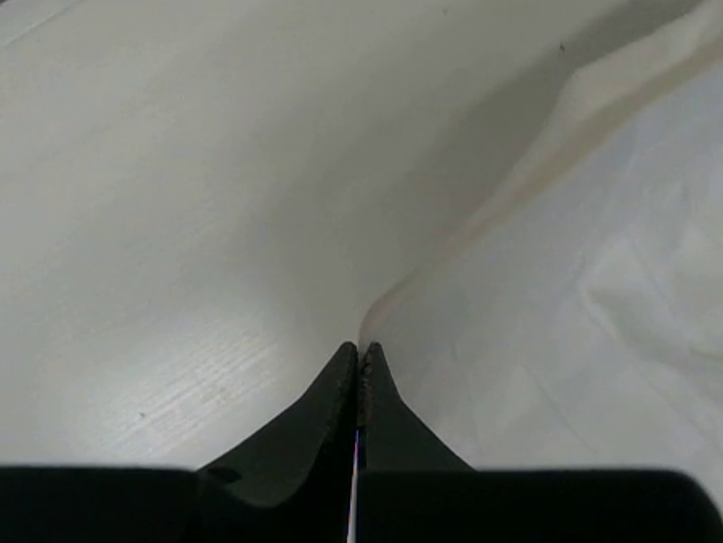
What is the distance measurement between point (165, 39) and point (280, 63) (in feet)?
0.203

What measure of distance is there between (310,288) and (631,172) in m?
0.183

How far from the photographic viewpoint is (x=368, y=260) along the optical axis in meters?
0.355

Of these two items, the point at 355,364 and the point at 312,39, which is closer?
the point at 355,364

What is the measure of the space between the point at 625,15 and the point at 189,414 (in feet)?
1.100

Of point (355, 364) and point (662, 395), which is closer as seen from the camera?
point (355, 364)

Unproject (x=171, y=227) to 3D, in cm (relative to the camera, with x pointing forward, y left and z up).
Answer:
(34.7, 10.2, 2.4)

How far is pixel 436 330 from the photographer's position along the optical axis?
33.1 centimetres

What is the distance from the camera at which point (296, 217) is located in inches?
13.83

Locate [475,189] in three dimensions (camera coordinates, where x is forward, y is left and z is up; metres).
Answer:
(0.358, -0.064, 0.046)

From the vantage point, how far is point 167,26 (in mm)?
343

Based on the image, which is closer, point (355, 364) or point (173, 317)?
point (355, 364)

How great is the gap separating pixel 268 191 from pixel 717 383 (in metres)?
0.272

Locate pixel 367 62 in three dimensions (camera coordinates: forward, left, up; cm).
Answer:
(35.1, -0.3, 11.5)

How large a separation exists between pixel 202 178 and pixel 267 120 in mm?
47

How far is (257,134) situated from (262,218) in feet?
0.150

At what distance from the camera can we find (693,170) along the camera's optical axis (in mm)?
333

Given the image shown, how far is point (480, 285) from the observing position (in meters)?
0.333

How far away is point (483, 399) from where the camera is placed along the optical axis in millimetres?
340

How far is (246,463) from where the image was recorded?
0.080 metres

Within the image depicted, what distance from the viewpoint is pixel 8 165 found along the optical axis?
34.0 centimetres
